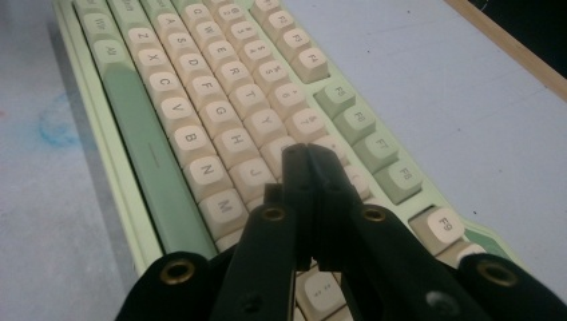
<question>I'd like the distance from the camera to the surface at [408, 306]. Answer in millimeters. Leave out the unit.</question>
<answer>49</answer>
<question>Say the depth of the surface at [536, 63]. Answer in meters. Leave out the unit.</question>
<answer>0.352</answer>
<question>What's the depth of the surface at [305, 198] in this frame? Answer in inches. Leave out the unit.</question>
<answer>3.2</answer>
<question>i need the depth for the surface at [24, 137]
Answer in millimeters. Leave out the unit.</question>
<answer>149</answer>
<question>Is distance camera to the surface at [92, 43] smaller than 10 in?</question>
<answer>Yep</answer>
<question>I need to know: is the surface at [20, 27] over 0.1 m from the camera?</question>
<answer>Yep</answer>
